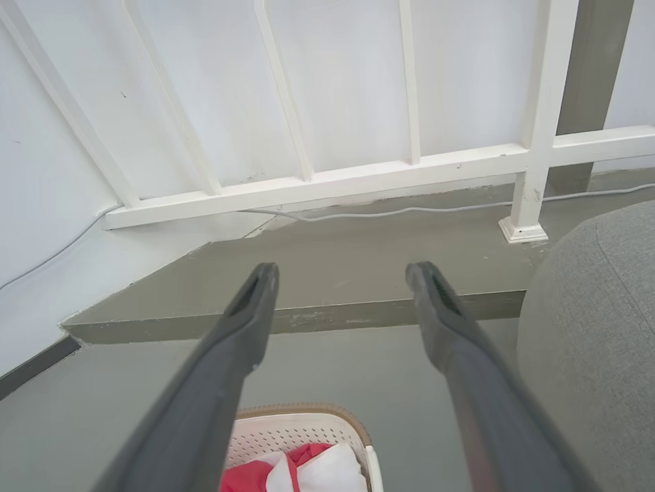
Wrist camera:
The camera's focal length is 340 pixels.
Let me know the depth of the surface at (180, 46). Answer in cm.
69 centimeters

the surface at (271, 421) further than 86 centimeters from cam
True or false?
False

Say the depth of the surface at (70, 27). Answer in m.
0.57 meters

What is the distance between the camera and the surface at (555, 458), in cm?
5 centimeters

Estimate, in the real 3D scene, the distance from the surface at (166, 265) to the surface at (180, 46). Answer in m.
0.50 meters

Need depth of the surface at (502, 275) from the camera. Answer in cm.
58 centimeters

